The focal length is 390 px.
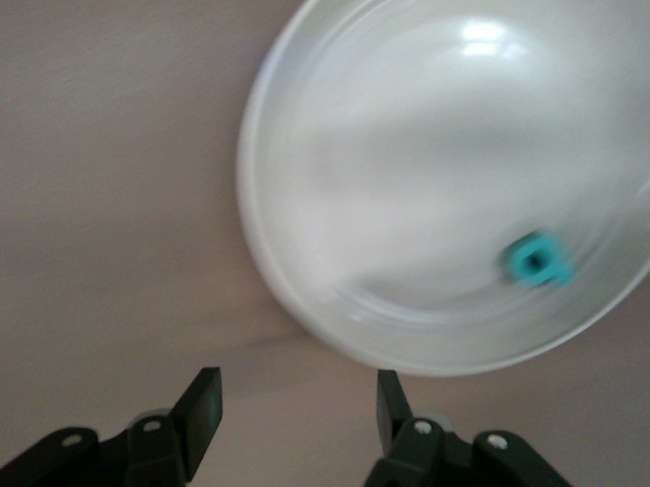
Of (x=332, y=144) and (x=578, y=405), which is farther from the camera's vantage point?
(x=578, y=405)

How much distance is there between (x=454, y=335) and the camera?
0.213 meters

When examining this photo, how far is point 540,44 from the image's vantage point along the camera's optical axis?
0.167 meters

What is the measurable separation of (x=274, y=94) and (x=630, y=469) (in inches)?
12.86

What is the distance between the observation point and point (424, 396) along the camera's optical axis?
0.242 meters

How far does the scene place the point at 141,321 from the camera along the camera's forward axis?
222 mm

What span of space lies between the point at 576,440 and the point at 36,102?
36.4 centimetres

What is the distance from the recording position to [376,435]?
0.830ft

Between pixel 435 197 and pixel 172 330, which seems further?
pixel 172 330

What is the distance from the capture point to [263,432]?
252mm

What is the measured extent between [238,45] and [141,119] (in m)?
0.057

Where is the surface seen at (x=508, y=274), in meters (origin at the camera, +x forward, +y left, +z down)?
(0.207, -0.096, 0.016)

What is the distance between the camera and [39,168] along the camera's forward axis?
0.192 metres

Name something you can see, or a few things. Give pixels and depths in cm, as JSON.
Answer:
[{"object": "beige plate", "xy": [267, 228], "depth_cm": 18.3}]

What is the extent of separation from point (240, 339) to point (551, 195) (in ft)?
0.601

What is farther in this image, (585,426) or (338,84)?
(585,426)

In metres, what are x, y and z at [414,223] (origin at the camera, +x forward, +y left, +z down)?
(0.197, -0.044, -0.011)

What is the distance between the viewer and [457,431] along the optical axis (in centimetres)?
25.1
